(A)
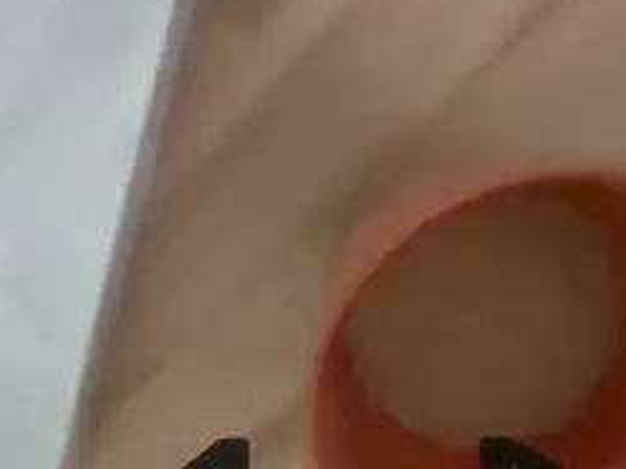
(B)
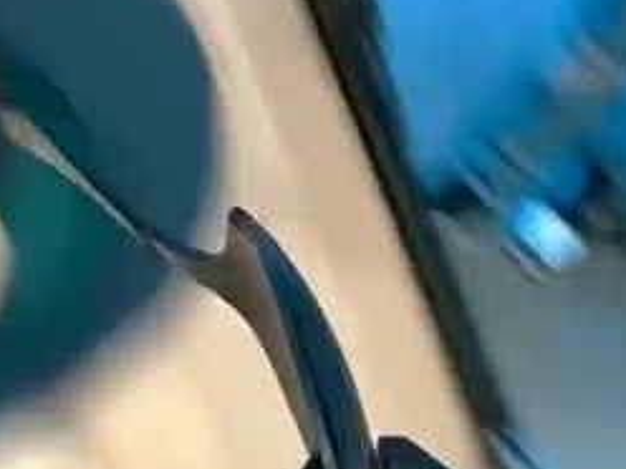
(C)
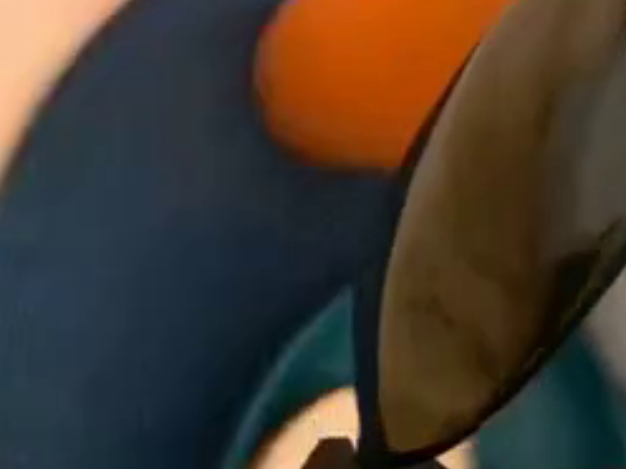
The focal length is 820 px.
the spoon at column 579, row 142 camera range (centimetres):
8
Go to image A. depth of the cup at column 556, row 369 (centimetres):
23
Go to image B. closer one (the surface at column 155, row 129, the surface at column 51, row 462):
surface at column 51, row 462
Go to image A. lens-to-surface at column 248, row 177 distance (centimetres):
23
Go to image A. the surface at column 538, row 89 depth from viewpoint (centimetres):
22
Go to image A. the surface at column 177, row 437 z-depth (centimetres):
24
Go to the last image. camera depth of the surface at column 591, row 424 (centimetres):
31
